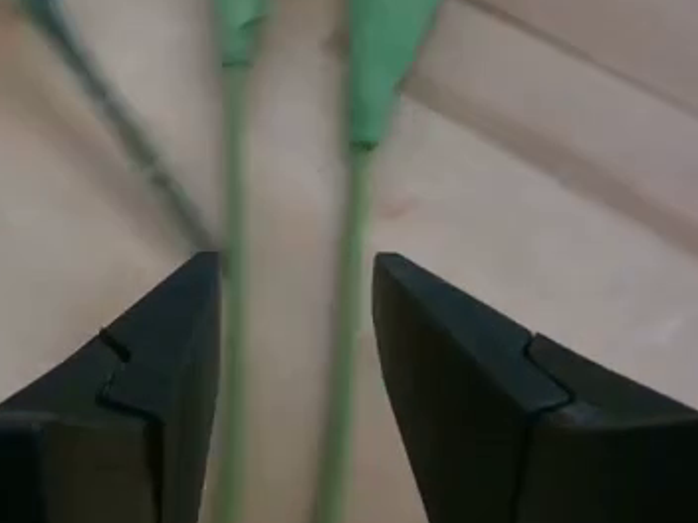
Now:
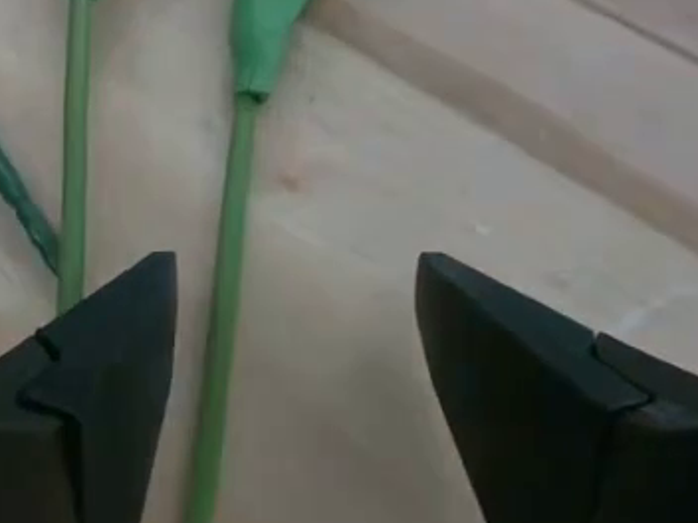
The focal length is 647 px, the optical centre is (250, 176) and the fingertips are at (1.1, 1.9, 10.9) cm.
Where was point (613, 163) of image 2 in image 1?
[651, 203]
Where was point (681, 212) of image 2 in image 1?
out of view
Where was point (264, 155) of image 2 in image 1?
[373, 191]
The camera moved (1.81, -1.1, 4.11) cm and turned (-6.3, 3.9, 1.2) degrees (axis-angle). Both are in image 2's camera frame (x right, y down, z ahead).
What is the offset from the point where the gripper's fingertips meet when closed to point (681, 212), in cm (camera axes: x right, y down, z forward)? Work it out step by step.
Match in image 1: out of view, so can't triangulate
Depth: about 13.6 cm
Right of the camera = (x - centre x) * depth / focal length = (681 - 250) * 13.6 / 647 = 9.1 cm
Down from the camera = (y - centre y) * depth / focal length = (212 - 176) * 13.6 / 647 = 0.8 cm
Offset = (right, down, depth) - fingertips = (9.1, 0.8, 13.6) - (1.1, 1.9, 10.9) = (8.0, -1.1, 2.7) cm
Between the fingers? no
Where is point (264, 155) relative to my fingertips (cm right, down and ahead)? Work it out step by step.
Match in image 1: (373, 191)
Lens distortion: small
Corrected for the turn = (373, 191) rotated by (6.3, -3.9, -1.2) degrees = (328, 118)
Parallax in x = 328 - 264 = 64 px
Pixels from centre = 328 - 250 = 78 px
Depth = (focal length * move right - pixels from centre * move ahead) / parallax = (647 * 1.81 - 78 * 4.11) / 64 = (1171.07 - 320.58) / 64 = 850.49 / 64 = 13.3 cm
Right of the camera = (x - centre x) * depth / focal length = (264 - 250) * 13.3 / 647 = 0.3 cm
Down from the camera = (y - centre y) * depth / focal length = (155 - 176) * 13.3 / 647 = -0.4 cm
Offset = (right, down, depth) - fingertips = (0.3, -0.4, 13.3) - (1.1, 1.9, 10.9) = (-0.8, -2.3, 2.4) cm
Between the fingers? no
